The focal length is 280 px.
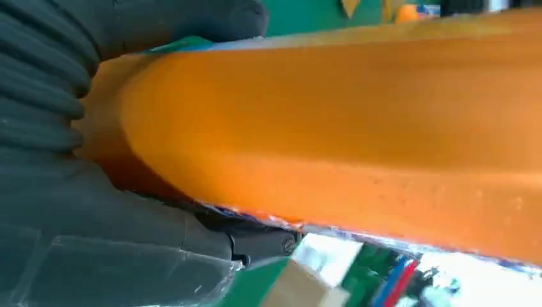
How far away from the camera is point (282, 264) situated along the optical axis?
1.936 feet

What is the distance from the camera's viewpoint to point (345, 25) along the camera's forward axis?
0.420 meters

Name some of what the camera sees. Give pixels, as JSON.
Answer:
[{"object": "bottle", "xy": [345, 134]}]
